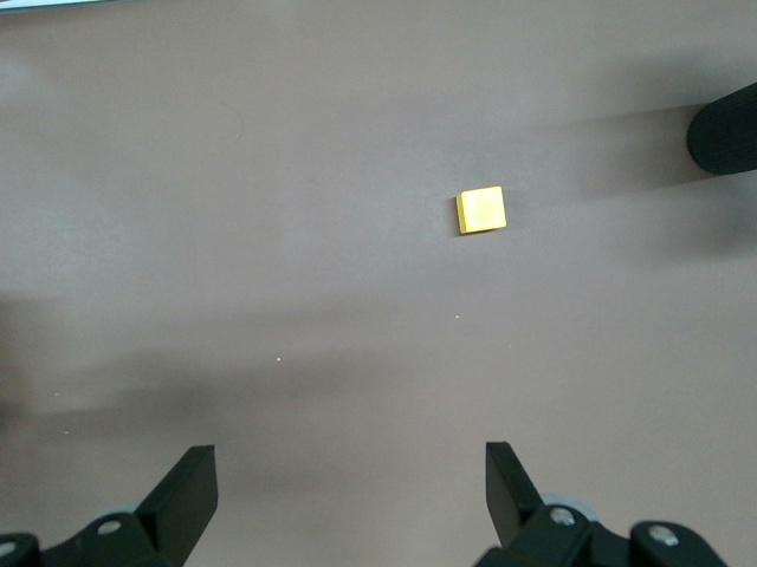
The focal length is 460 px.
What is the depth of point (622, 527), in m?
0.63
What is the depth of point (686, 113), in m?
0.58
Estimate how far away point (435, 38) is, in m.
0.58
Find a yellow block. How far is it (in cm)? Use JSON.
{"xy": [479, 206], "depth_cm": 55.2}
